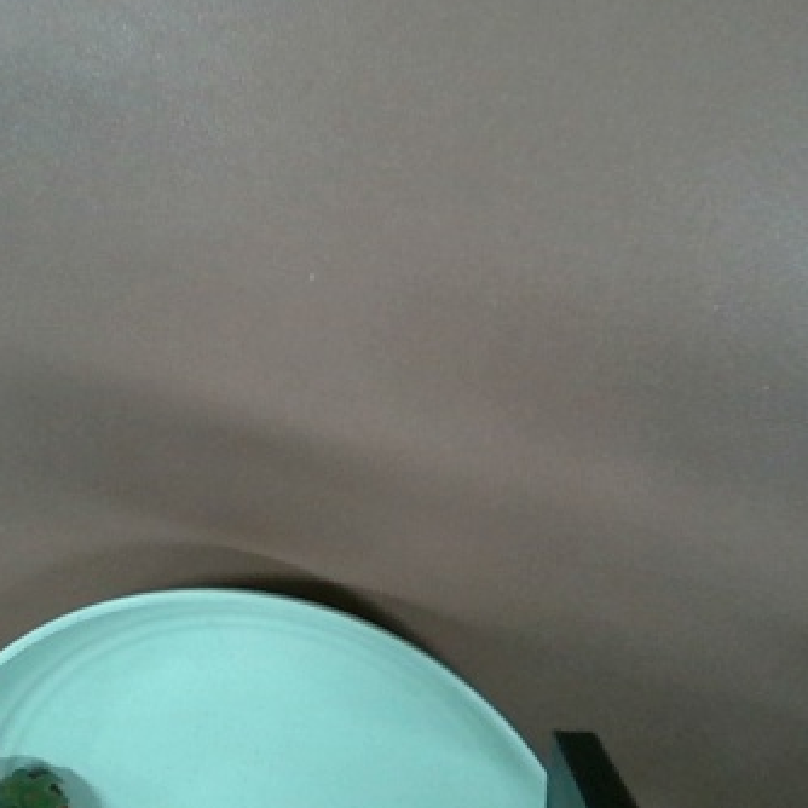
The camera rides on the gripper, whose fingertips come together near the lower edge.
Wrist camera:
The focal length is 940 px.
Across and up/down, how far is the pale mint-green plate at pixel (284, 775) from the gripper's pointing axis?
0.4 centimeters to the left / 4.9 centimeters down
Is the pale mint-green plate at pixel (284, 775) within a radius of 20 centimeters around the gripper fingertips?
Yep
